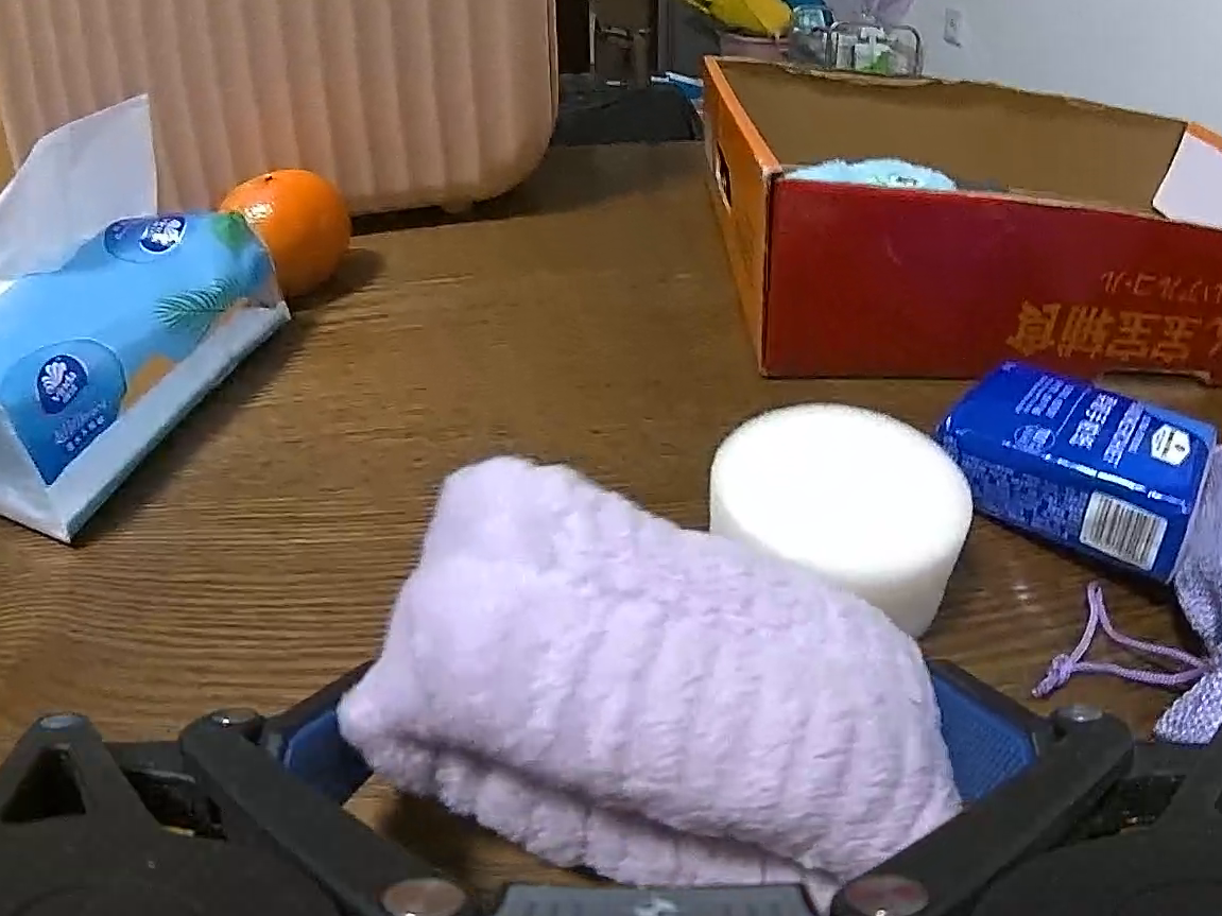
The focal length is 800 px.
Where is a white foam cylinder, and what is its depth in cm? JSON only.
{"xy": [848, 495], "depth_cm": 16.8}
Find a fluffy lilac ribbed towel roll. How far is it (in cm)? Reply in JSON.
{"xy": [636, 695], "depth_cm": 10.4}
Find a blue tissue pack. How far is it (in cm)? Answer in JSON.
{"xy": [1096, 470], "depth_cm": 17.7}
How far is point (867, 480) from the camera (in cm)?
17.3
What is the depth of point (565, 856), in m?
0.120
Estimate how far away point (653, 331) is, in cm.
28.8
